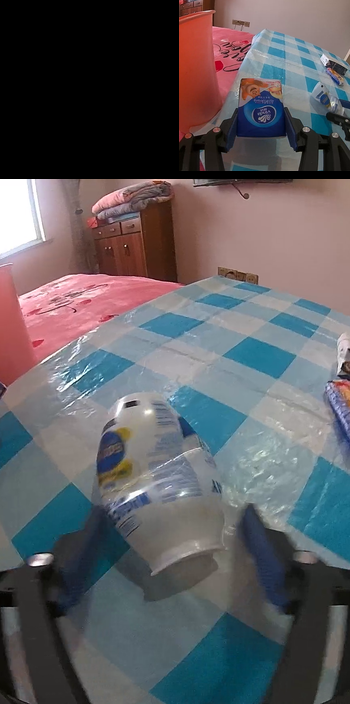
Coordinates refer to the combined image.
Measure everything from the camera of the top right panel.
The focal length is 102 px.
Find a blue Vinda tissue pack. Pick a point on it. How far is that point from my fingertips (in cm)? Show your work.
Where the fingertips would meet: at (261, 110), depth ≈ 13.1 cm
Blue Vinda tissue pack: at (261, 107), depth ≈ 10.9 cm
Ahead = object depth - fingertip depth = 10.9 - 13.1 = -2.2 cm
Right of the fingertips ≈ 0.0 cm
Down from the fingertips ≈ -1.0 cm
Straight-line distance = sqrt(ahead^2 + right^2 + down^2) = sqrt((-2.2)^2 + 0.0^2 + (-1.0)^2) = 2.4 cm
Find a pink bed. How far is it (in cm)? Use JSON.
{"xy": [233, 43], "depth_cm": 54.7}
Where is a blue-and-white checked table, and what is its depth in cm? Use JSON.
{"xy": [296, 56], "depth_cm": 32.3}
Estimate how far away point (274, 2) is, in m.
1.099
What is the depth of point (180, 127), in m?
0.147
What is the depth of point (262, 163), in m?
0.104
